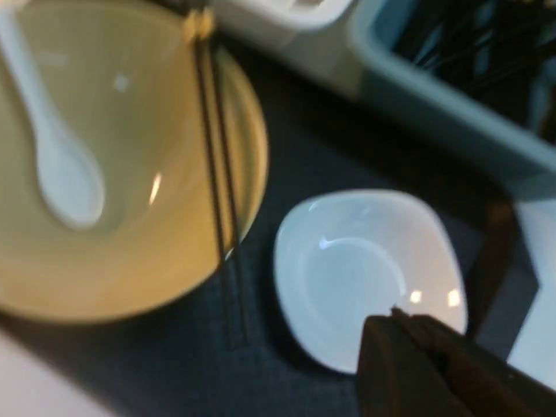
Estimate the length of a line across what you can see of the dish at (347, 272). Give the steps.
Real span ~ 12.9 cm
Edge pixels: (280, 305), (449, 242)
Span in pixels = sqrt((449 - 280)**2 + (305 - 242)**2) = 180 px
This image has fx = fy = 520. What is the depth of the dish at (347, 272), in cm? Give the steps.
Depth = focal length * real span / span in pixels = 520 * 12.9 / 180 = 37.3 cm
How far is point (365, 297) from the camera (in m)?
0.383
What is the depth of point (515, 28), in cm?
47.3
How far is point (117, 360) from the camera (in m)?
0.359
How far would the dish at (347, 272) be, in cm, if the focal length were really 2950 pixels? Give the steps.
Depth = focal length * real span / span in pixels = 2950 * 12.9 / 180 = 211.4 cm
